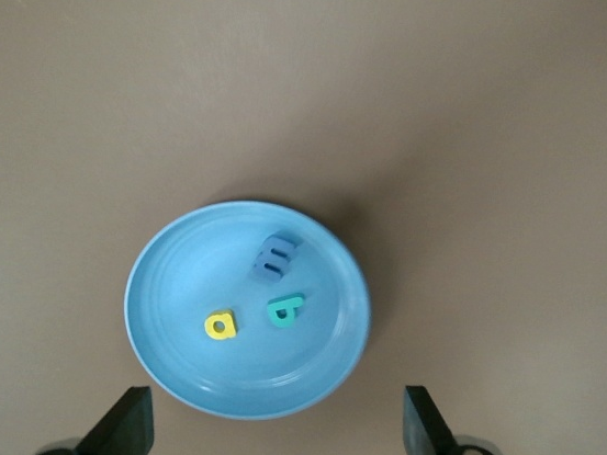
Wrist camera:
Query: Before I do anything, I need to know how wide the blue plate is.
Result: 197 millimeters or so.
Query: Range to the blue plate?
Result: It's about 384 millimeters away.
